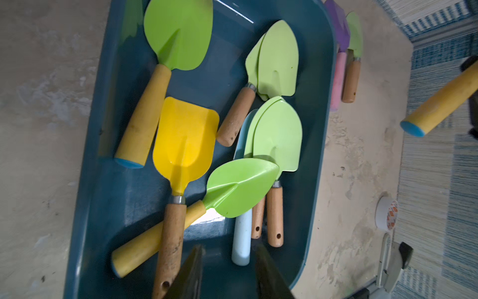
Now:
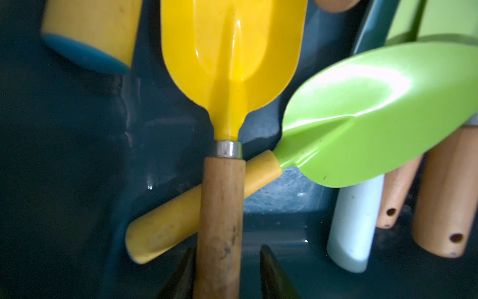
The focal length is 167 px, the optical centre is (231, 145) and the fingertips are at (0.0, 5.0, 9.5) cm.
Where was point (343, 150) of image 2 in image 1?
[233, 199]
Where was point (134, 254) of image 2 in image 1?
[118, 270]
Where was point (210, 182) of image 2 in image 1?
[170, 215]
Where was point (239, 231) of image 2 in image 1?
[182, 240]
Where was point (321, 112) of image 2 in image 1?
[224, 181]
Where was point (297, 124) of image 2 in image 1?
[214, 187]
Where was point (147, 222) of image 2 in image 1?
[127, 247]
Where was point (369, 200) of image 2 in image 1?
[246, 222]
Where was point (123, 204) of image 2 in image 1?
[107, 239]
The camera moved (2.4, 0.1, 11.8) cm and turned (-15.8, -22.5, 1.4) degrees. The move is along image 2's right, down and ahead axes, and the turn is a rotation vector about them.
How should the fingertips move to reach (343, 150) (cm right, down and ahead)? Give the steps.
Same point in image 1: (233, 199)
Lens distortion: small
Without the rotation = (233, 199) rotated by (15.8, 22.5, -1.4) degrees = (302, 152)
Parallax in x = 302 − 343 = -41 px
Pixels from centre = 302 − 231 = 71 px
Depth = (focal length × move right − pixels from centre × move ahead) ÷ parallax = (167 × 2.4 − 71 × 11.8) ÷ (-41) = (400.8 − 837.8) ÷ (-41) = -437 ÷ (-41) = 10.7 cm
Right of the camera = (x − centre x) × depth ÷ focal length = (343 − 231) × 10.7 ÷ 167 = 7.2 cm
Down from the camera = (y − centre y) × depth ÷ focal length = (150 − 145) × 10.7 ÷ 167 = 0.3 cm
Offset = (right, down, depth) − fingertips = (7.2, 0.3, 10.7) − (0.0, 5.0, 9.5) = (7.2, -4.7, 1.2) cm
Between the fingers? no
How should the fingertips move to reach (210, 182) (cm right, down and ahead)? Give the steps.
Same point in image 1: (170, 215)
Lens distortion: small, but non-square pixels can throw off triangulation
Estimated depth ≈ 7.9 cm
Right of the camera ≈ -1.0 cm
Down from the camera ≈ 1.6 cm
Offset = (right, down, depth) − fingertips = (-1.0, 1.6, 7.9) − (0.0, 5.0, 9.5) = (-1.0, -3.4, -1.6) cm
Between the fingers? no
